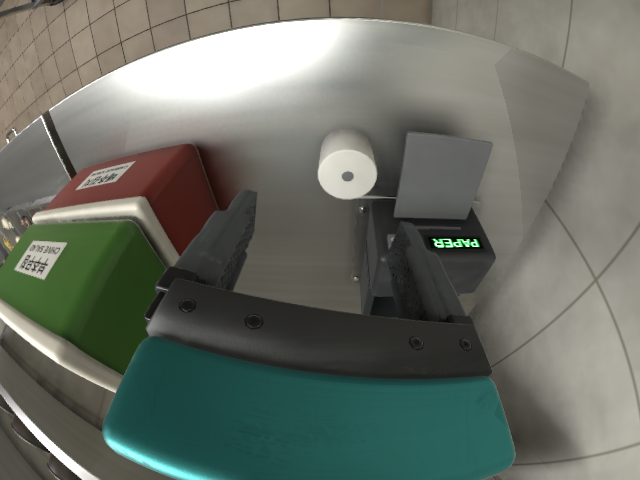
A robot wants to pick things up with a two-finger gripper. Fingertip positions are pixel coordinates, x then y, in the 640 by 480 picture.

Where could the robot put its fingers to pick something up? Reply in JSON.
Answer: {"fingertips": [[310, 163], [383, 160]]}

